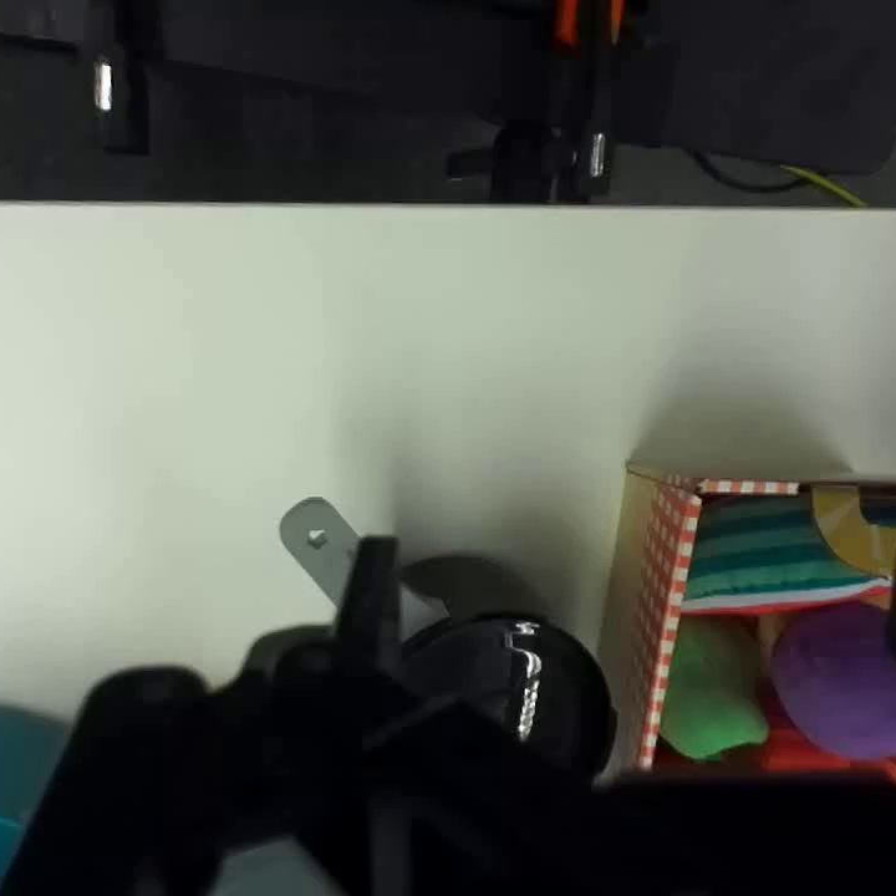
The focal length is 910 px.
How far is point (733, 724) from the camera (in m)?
0.421
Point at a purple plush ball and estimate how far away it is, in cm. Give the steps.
Location: (856, 704)
Edges: (808, 612), (888, 756)
Span in pixels = √((888 − 808)² + (756 − 612)²) = 165 px
Actual span ≈ 6.8 cm
Distance = focal length × actual span / span in pixels = 910 × 6.8 / 165 = 37.5 cm
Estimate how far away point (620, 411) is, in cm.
45.5
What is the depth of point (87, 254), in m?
0.370
